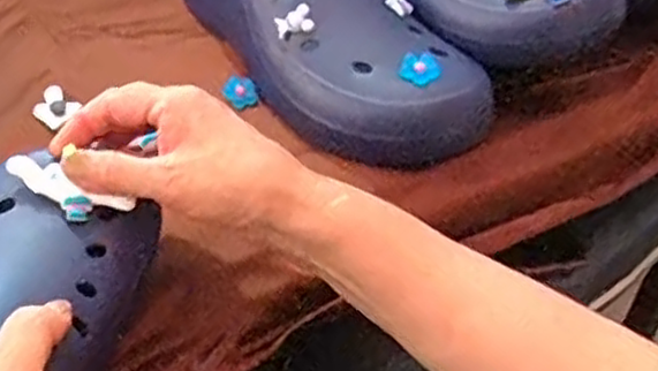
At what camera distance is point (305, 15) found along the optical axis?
0.570 meters

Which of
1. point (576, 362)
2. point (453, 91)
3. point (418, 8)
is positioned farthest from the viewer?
point (418, 8)

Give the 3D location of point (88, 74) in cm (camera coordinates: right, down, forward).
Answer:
(-17.4, -8.0, 58.1)

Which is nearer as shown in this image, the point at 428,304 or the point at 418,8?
the point at 428,304

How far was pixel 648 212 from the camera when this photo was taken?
954mm

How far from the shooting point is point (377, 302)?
15.78 inches

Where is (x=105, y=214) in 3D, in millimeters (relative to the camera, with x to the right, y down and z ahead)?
(-114, 15, 413)

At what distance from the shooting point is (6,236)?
39.0 cm

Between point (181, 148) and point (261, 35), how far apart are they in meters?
0.226

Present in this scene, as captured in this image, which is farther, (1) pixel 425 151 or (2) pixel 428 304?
(1) pixel 425 151

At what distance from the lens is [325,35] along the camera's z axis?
0.569 meters

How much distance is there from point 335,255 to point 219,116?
87 millimetres

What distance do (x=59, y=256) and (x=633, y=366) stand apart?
26.4 cm

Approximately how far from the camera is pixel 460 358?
39.4cm

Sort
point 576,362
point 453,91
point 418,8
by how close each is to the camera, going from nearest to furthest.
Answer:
point 576,362
point 453,91
point 418,8

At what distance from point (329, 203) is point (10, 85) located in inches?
11.79

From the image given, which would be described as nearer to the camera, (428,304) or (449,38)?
(428,304)

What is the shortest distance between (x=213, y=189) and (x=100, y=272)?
7.1 centimetres

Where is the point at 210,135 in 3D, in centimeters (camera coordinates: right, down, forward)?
(-5.6, -2.4, 38.9)

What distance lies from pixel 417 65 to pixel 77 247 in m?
0.263

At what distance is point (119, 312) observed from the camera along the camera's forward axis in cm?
38.6

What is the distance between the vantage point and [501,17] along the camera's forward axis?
22.74 inches

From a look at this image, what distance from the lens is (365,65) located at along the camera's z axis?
55.6cm
